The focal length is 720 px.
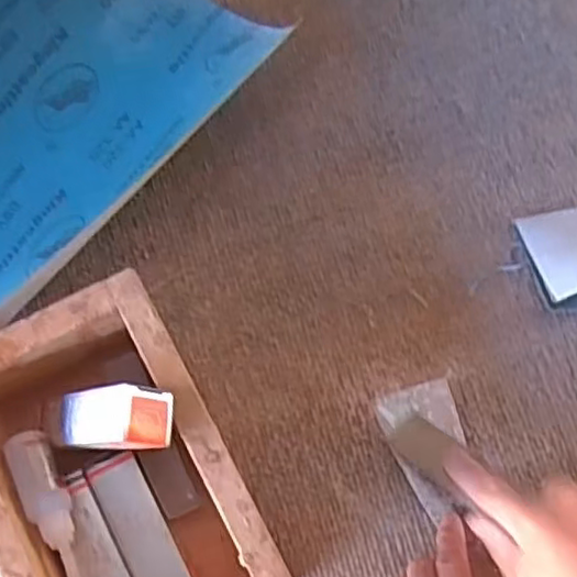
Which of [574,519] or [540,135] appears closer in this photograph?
[574,519]

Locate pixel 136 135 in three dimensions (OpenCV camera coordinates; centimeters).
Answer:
(-9.9, -9.7, 48.1)

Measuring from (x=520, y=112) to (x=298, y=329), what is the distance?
0.699 ft

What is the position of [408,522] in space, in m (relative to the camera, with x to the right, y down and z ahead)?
(0.072, 0.141, 0.420)

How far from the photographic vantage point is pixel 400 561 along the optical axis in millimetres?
411

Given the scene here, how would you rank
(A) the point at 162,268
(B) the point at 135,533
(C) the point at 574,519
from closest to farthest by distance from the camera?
1. (C) the point at 574,519
2. (B) the point at 135,533
3. (A) the point at 162,268

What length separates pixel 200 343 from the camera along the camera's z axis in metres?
0.453

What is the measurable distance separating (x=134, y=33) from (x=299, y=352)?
23.9cm

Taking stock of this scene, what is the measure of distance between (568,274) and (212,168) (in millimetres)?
236

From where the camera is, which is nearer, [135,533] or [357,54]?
[135,533]

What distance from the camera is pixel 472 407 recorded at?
44.3 centimetres

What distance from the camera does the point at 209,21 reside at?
19.74 inches

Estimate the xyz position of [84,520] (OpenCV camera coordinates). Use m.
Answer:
(-0.110, 0.125, 0.370)

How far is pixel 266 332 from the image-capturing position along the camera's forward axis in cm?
45.6

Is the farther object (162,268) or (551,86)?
(551,86)

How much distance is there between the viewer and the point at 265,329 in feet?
1.496

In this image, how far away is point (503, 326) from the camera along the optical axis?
461 millimetres

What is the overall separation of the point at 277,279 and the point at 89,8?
0.707ft

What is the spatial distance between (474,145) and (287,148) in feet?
0.408

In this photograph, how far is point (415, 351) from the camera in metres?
0.455

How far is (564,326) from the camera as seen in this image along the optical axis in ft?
1.514

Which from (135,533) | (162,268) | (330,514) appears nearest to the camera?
(135,533)

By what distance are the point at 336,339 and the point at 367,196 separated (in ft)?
0.325
